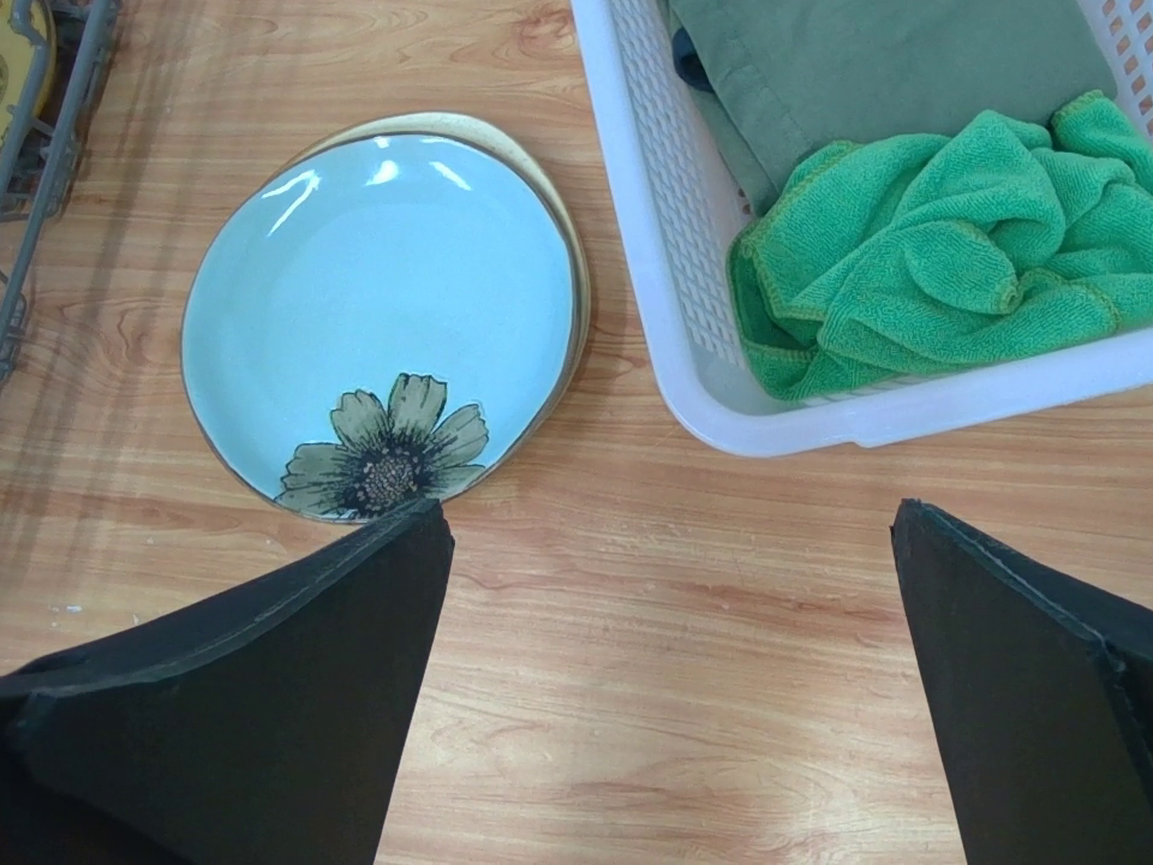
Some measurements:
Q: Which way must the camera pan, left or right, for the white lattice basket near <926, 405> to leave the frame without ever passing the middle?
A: left
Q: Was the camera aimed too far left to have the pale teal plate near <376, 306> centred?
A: no
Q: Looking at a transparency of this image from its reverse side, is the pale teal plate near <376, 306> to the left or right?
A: right
